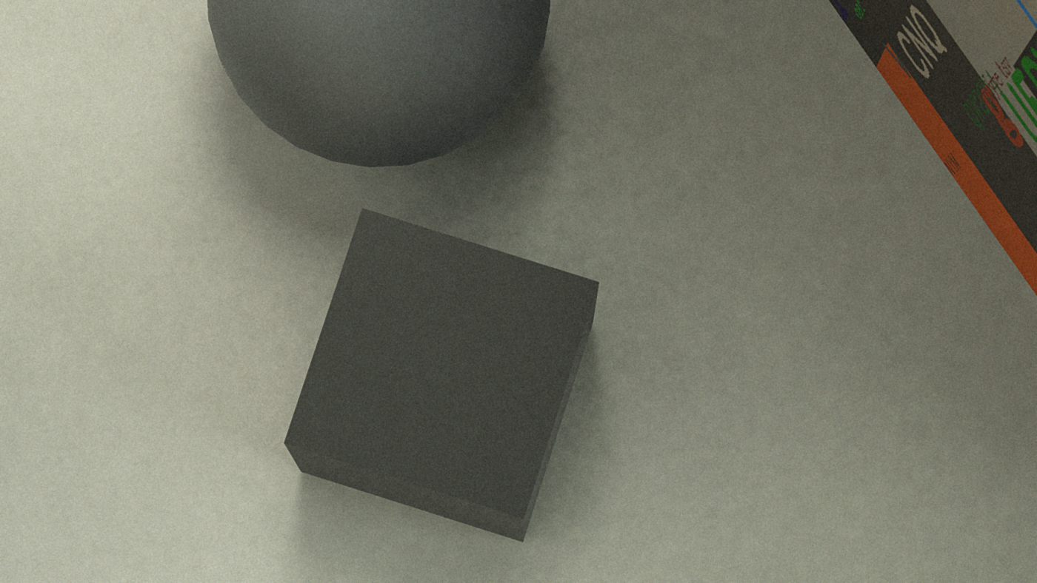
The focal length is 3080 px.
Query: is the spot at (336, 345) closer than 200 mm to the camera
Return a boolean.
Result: false
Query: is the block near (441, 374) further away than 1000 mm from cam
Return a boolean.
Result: false
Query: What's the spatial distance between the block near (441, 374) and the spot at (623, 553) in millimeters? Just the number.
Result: 56
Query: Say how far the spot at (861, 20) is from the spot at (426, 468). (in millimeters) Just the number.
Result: 112
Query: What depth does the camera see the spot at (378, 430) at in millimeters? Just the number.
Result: 485
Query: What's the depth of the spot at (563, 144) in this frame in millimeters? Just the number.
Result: 533
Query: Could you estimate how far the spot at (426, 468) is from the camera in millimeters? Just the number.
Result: 484
